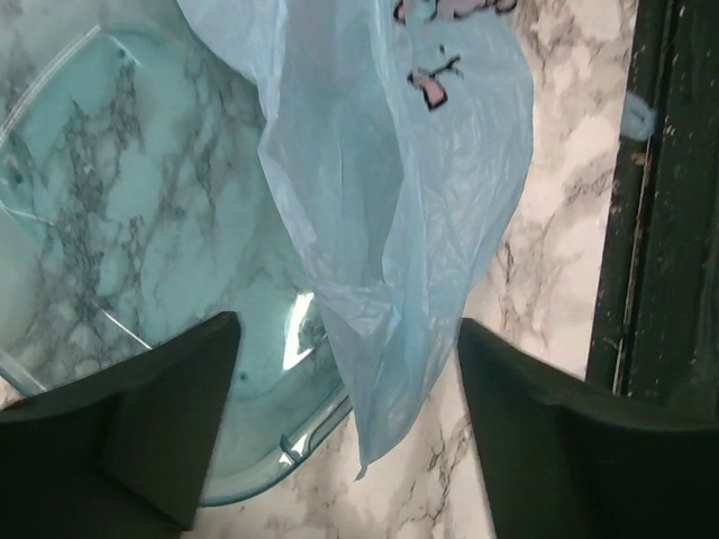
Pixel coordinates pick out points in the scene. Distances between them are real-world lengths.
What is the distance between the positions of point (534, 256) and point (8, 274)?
40.7 centimetres

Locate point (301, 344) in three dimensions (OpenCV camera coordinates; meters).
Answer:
(-0.046, 0.052, 0.332)

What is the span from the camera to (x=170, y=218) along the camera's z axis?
0.337 meters

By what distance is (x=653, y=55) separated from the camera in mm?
327

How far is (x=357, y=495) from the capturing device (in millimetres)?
328

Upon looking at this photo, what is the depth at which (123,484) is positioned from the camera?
79 millimetres

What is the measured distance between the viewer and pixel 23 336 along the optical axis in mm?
342

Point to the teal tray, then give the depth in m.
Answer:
(112, 225), 0.339 m

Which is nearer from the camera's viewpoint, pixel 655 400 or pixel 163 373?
pixel 163 373

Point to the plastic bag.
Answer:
(393, 258)

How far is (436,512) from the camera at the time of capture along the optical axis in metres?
0.325

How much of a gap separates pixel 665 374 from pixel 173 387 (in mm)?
350

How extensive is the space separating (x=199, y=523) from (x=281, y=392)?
0.120m

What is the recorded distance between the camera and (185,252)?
1.104 ft

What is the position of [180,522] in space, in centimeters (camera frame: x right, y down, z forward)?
(-4.4, 5.9, 10.4)

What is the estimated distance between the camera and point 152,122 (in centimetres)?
33.9

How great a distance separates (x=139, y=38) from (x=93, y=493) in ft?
1.221

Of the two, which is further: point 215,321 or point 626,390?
point 626,390

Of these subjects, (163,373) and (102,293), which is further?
(102,293)
